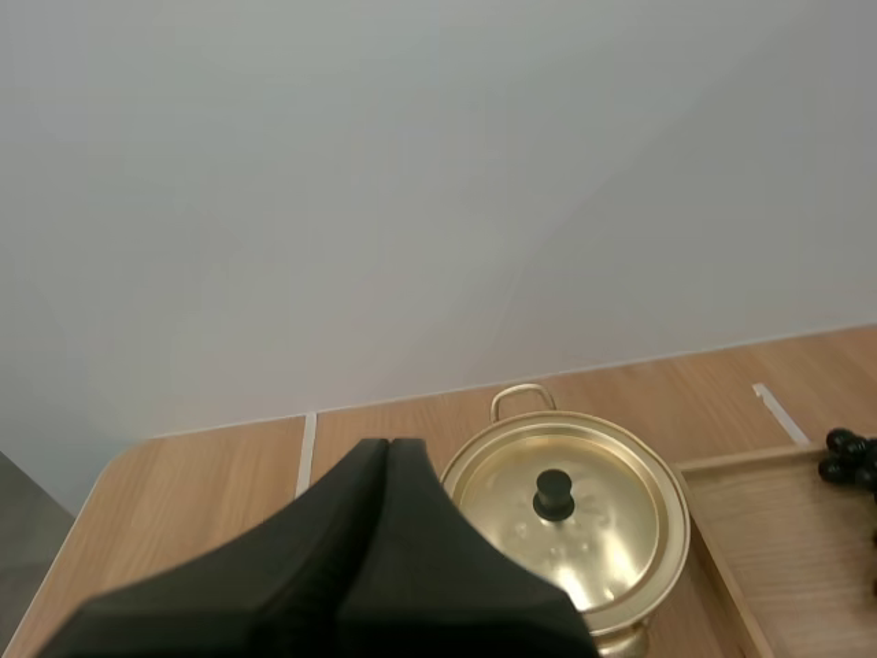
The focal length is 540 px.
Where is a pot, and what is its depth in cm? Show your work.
Position in the image: (569, 513)
Edges: (490, 416), (667, 592)
Size in the image = sqrt((667 - 490)^2 + (592 - 416)^2) = 250 px
Physical size ≈ 17.5 cm
Distance = focal length * physical size / size in the image = 540 * 17.5 / 250 = 37.8 cm
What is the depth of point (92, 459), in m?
0.587
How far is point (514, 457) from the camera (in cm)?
40.3
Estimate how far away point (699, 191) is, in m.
0.452
